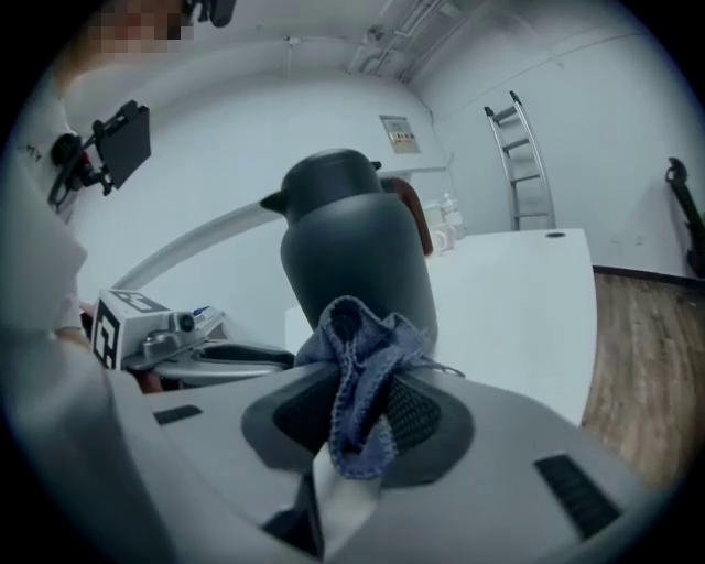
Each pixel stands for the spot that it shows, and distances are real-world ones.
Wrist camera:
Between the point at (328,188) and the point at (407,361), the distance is 12.9 cm.
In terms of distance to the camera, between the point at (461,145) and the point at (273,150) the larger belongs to the point at (461,145).
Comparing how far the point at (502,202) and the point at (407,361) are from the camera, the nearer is the point at (407,361).
